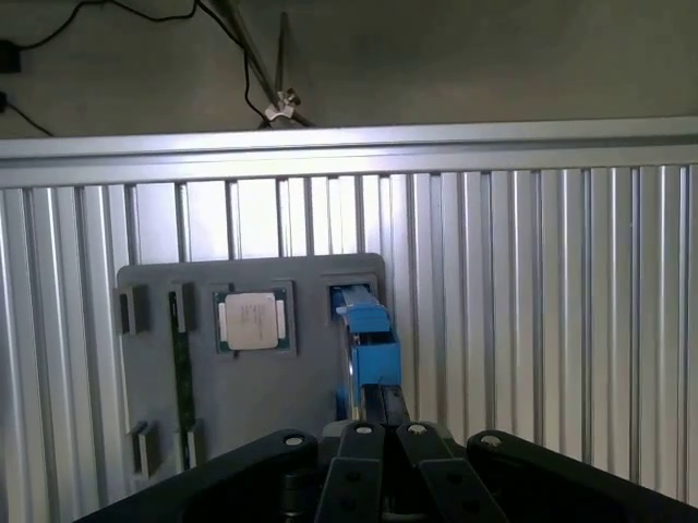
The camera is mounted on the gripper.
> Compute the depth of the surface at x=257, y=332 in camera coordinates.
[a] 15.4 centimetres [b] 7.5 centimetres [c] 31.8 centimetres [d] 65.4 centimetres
[c] 31.8 centimetres
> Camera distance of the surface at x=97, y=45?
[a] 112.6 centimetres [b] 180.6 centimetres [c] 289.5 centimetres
[a] 112.6 centimetres
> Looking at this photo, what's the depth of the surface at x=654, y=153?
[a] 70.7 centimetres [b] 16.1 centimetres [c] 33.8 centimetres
[c] 33.8 centimetres
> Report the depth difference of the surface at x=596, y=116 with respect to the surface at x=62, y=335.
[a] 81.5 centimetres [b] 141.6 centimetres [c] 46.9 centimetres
[a] 81.5 centimetres
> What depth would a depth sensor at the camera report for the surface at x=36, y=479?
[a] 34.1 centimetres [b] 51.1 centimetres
[a] 34.1 centimetres
